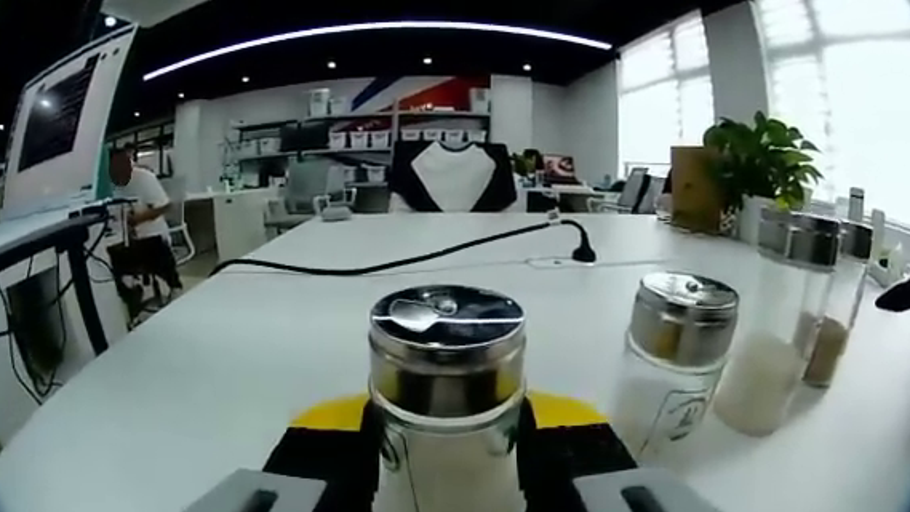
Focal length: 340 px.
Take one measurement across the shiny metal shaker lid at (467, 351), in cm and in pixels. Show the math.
Actual size ≈ 3.7 cm
Edges: (373, 351), (522, 351)
Apparent size = 522 − 373 = 149 px
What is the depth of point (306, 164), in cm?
313.6
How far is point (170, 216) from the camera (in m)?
1.616
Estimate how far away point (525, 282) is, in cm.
38.2
